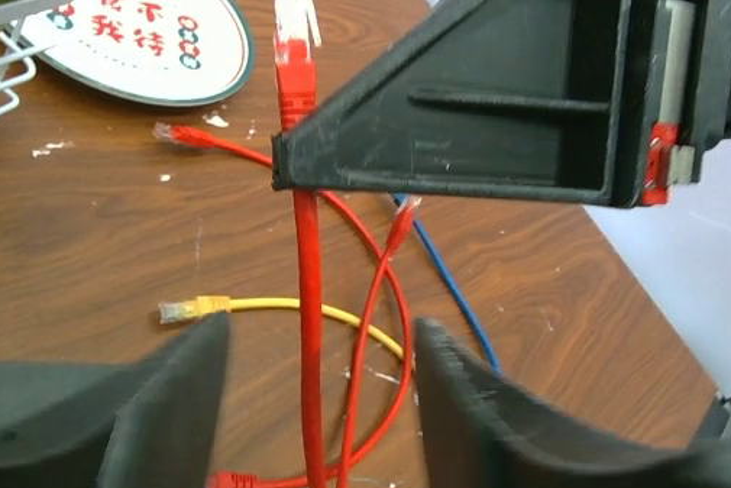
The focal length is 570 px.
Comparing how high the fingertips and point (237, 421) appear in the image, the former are higher.
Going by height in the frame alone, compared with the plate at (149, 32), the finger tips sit lower.
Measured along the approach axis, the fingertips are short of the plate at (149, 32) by 33.3 cm.
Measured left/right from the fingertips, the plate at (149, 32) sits 14.7 cm left.
